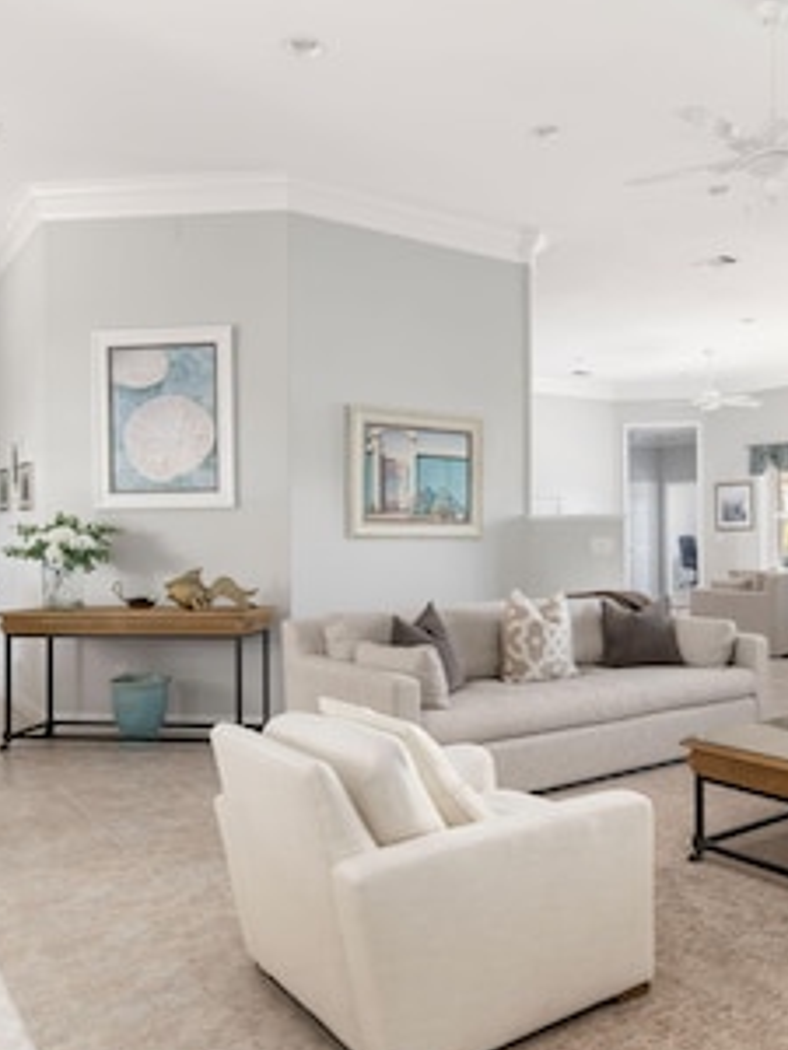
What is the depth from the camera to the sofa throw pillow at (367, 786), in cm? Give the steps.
Edges: (298, 712), (426, 836)
Physical size across the line of sight ≈ 37.8 cm
Apparent size = √((426 - 298)² + (836 - 712)²) = 178 px
Focal length ≈ 980 px
Distance = focal length × physical size / apparent size = 980 × 37.8 / 178 = 208.1 cm
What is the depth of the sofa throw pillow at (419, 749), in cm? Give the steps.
Edges: (333, 698), (472, 824)
Physical size across the line of sight ≈ 42.6 cm
Apparent size = √((472 - 333)² + (824 - 698)²) = 188 px
Distance = focal length × physical size / apparent size = 980 × 42.6 / 188 = 222.1 cm
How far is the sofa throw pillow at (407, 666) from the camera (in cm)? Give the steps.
Edges: (357, 644), (449, 700)
Physical size across the line of sight ≈ 44.6 cm
Apparent size = √((449 - 357)² + (700 - 644)²) = 108 px
Distance = focal length × physical size / apparent size = 980 × 44.6 / 108 = 404.7 cm
